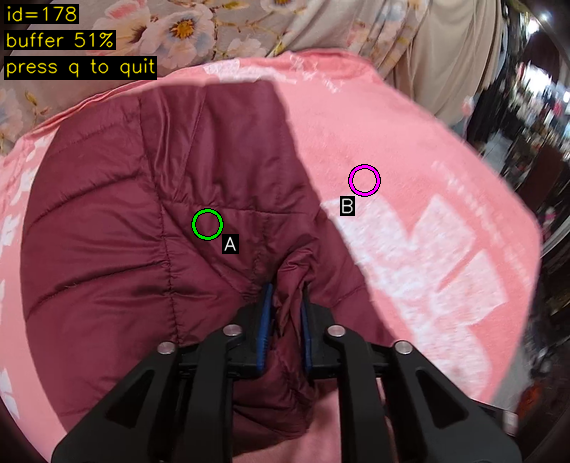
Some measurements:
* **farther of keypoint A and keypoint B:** Keypoint B
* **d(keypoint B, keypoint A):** 196 mm
